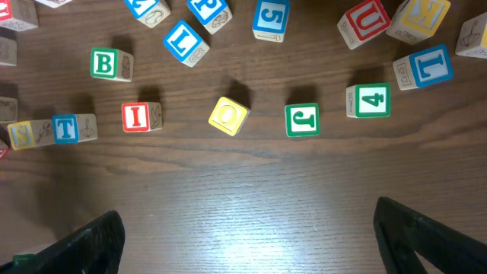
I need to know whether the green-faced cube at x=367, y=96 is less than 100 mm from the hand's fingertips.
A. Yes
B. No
B. No
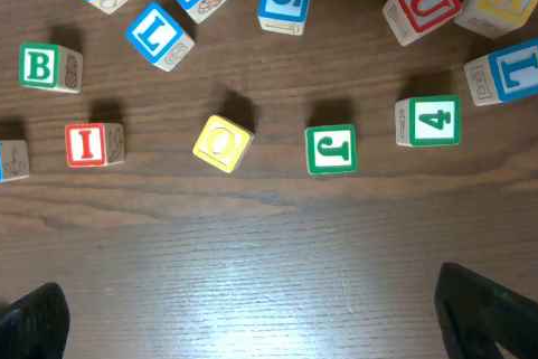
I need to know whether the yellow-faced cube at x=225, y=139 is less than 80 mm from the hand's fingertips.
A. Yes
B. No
B. No
